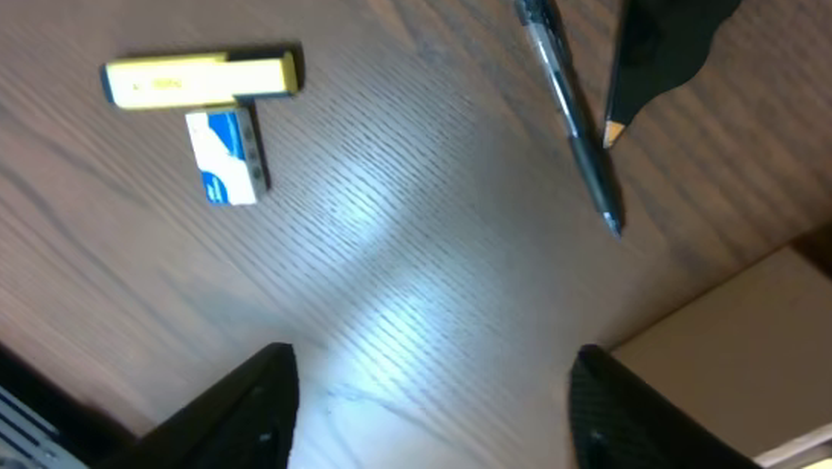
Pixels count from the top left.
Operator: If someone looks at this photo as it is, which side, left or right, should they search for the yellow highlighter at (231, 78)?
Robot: left
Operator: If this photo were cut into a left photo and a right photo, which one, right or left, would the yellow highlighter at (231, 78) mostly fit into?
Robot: left
